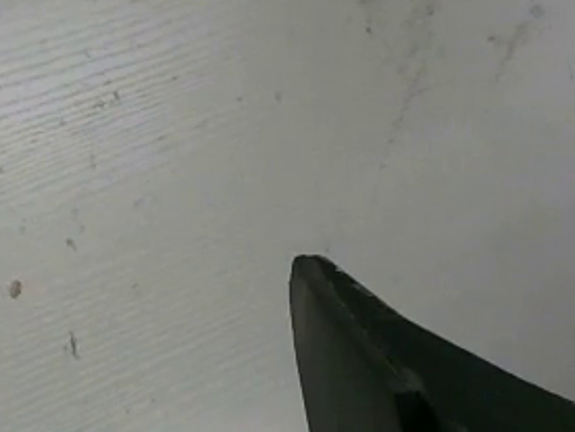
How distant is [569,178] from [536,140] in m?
0.025

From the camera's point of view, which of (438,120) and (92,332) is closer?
(92,332)

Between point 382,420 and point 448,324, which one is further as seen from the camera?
point 448,324

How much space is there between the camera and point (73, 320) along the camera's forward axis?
0.887ft

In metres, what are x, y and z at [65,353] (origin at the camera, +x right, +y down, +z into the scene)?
(-0.075, 0.046, 0.267)

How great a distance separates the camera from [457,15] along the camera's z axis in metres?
0.383

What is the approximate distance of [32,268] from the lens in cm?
26.6

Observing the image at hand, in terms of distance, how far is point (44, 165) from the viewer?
0.895 feet

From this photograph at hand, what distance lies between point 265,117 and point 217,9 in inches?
1.85

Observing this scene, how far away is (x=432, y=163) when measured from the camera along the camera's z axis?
0.361 m

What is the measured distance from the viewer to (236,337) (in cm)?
30.0

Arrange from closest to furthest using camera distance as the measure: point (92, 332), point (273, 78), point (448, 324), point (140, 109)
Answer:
point (92, 332)
point (140, 109)
point (273, 78)
point (448, 324)

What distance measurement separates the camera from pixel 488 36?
390 mm

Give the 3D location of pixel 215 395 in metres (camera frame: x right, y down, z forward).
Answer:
(-0.026, 0.064, 0.293)

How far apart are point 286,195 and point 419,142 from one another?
72 mm

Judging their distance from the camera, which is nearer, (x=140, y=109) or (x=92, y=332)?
(x=92, y=332)

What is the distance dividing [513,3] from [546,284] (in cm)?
13.3

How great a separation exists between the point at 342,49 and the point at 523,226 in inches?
4.56

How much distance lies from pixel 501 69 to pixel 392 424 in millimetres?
326

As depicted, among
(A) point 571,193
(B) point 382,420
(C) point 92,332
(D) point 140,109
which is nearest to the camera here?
(B) point 382,420

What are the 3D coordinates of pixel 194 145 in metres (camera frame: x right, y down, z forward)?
(-0.035, -0.027, 0.304)

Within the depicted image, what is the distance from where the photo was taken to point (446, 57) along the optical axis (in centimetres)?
37.5

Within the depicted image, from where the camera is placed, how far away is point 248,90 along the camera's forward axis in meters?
0.320
